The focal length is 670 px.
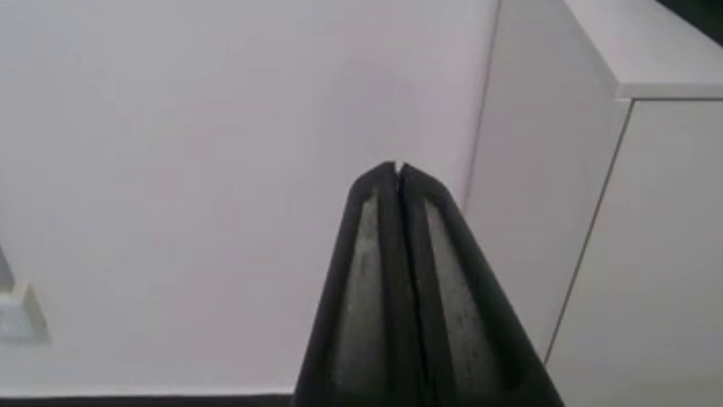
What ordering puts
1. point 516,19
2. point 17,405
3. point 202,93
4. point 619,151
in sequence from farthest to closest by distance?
point 17,405 > point 202,93 > point 516,19 > point 619,151

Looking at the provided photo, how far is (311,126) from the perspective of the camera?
2.362 ft

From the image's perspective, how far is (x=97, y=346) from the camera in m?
0.943

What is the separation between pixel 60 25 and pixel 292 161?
268 millimetres

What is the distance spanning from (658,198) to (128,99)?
1.678ft

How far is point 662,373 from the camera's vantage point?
1.779ft

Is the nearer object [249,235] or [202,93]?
[202,93]

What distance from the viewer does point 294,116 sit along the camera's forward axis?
71.2 cm

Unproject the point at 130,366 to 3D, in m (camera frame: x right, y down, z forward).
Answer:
(-0.340, 0.240, 0.979)

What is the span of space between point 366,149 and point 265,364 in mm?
417

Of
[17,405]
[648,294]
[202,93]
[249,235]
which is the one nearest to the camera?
[648,294]

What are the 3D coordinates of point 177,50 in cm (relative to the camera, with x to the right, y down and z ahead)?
(-17.9, -14.9, 65.6)

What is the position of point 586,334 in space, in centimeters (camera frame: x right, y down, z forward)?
(16.4, 9.5, 49.6)

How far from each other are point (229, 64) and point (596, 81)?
1.258 feet

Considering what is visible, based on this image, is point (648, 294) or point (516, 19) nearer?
point (648, 294)

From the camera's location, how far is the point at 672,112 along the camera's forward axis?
378 mm

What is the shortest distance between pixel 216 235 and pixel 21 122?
0.816 feet

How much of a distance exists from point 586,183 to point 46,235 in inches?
25.33

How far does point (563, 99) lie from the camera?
0.462m

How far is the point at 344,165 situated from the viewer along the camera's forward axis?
751mm

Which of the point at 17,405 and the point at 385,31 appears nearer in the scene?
the point at 385,31

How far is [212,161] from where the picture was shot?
74.5 cm

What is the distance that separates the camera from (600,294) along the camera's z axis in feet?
1.538
